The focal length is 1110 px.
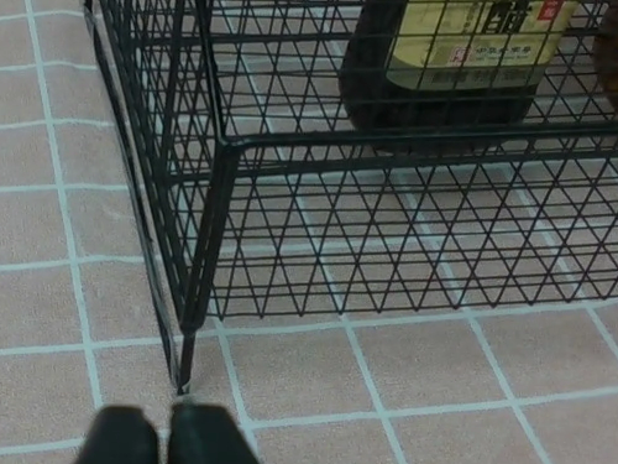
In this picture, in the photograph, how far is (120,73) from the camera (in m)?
0.447

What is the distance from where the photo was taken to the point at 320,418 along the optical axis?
1.247 ft

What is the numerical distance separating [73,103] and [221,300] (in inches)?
4.90

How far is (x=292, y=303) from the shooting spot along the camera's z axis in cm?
41.4

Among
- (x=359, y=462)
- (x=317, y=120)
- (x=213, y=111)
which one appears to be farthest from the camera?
(x=317, y=120)

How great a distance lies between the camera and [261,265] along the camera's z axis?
1.381 ft

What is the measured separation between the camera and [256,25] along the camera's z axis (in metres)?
0.531

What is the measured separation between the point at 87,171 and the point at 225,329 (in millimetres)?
95

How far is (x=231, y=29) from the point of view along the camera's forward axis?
1.719 feet

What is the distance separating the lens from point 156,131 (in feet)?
1.334

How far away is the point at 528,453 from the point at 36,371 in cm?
16.6

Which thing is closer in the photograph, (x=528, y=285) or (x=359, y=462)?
(x=359, y=462)

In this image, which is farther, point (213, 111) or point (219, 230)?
point (219, 230)

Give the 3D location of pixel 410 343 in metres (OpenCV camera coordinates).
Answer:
(0.036, 0.040, 0.411)

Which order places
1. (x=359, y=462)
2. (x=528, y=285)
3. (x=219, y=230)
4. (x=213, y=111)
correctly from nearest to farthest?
1. (x=213, y=111)
2. (x=219, y=230)
3. (x=359, y=462)
4. (x=528, y=285)

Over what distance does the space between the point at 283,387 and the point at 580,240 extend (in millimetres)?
150

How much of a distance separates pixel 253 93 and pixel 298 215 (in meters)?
0.071

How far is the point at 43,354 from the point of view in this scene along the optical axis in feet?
1.234

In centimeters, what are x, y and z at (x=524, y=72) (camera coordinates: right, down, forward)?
(7.7, -5.8, 41.8)

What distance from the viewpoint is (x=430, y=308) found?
425 mm

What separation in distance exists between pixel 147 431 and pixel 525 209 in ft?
1.261

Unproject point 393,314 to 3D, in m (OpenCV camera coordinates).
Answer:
(0.030, 0.030, 0.419)
